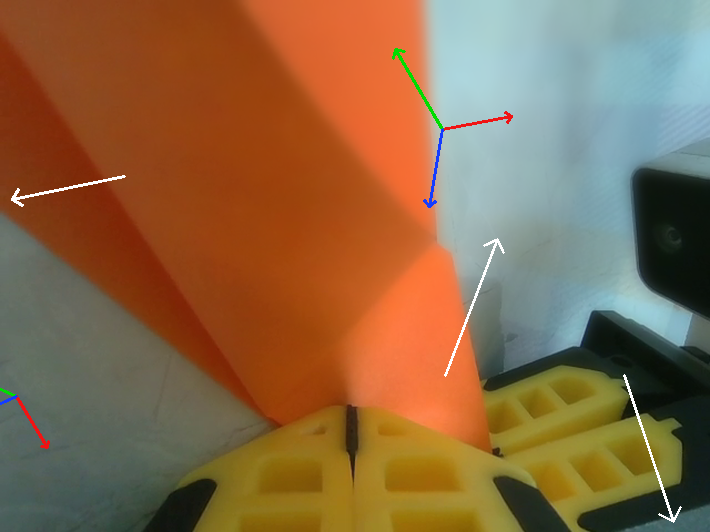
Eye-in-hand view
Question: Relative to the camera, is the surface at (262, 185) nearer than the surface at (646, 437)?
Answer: Yes.

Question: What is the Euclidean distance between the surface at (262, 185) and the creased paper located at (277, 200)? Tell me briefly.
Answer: Around 0.004m.

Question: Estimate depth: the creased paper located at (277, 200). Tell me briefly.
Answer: About 0.067m.

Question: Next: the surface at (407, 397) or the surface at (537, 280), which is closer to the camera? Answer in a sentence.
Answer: The surface at (407, 397) is closest.

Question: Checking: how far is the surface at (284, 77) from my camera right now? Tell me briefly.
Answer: Somewhere near 0.062m.

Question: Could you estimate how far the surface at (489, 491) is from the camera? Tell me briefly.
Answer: Approximately 0.060m.

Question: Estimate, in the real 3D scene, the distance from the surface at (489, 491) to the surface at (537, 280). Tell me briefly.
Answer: 0.119m or so.

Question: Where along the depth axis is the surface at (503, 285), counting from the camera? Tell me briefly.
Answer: About 0.141m.

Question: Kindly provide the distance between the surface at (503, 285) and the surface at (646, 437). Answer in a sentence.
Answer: I get 0.055m.

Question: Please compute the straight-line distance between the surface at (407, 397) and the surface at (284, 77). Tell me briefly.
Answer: Straight line: 0.076m.

